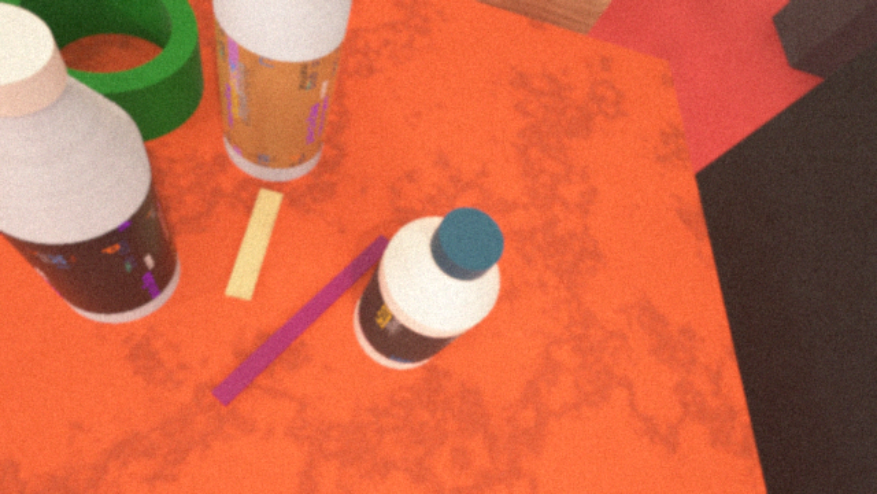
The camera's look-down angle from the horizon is 59°.
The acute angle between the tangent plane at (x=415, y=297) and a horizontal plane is 56°.
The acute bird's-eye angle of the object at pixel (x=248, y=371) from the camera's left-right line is 51°.
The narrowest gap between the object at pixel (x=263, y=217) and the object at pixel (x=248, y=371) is 2.4 cm.
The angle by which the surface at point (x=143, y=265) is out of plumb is 0°.
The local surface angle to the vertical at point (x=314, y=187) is 90°.
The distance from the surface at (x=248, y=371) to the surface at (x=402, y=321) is 9.9 cm.
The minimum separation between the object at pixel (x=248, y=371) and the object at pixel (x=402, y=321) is 0.8 cm.
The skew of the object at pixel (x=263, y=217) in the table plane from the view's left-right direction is 83°.
